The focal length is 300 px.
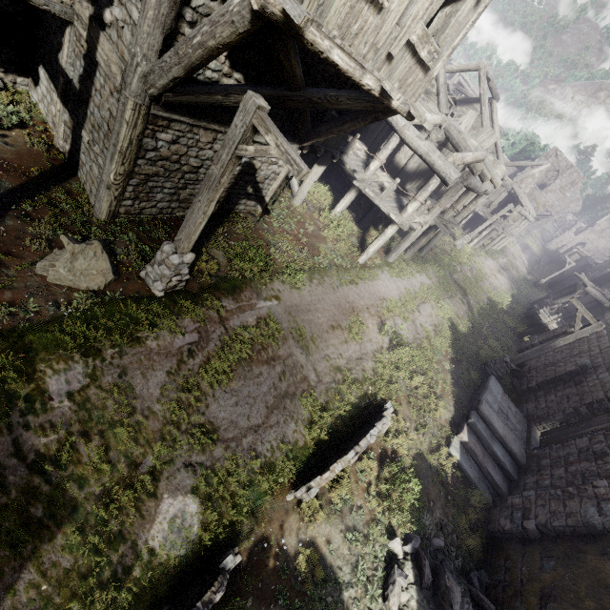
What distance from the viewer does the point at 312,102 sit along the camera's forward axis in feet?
21.8

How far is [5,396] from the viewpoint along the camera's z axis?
483cm

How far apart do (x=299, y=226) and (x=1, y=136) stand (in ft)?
28.8

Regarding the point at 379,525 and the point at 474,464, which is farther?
the point at 474,464

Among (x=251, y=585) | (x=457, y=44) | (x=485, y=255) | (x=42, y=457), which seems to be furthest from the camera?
(x=485, y=255)

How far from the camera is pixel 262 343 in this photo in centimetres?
795

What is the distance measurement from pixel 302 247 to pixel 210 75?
20.3ft

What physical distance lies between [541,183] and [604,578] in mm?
55966

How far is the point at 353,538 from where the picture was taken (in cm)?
667

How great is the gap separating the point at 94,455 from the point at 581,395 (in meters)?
16.4

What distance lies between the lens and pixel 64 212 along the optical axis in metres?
7.29

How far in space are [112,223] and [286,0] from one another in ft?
20.9

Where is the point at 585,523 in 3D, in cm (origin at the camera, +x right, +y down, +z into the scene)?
(670, 522, 728)

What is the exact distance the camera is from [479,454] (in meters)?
10.2

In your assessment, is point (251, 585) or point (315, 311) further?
point (315, 311)

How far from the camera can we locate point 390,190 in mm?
12180

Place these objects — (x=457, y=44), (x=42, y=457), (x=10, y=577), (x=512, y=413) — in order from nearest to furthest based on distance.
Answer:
(x=10, y=577) < (x=42, y=457) < (x=457, y=44) < (x=512, y=413)

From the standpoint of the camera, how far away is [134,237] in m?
7.81

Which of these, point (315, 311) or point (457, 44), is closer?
point (457, 44)

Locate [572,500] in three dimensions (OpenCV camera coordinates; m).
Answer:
(7.04, 5.16, 8.03)

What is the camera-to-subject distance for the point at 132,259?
7488 millimetres

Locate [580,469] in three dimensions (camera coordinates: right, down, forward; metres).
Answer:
(8.30, 4.95, 9.18)

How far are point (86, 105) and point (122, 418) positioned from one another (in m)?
6.81
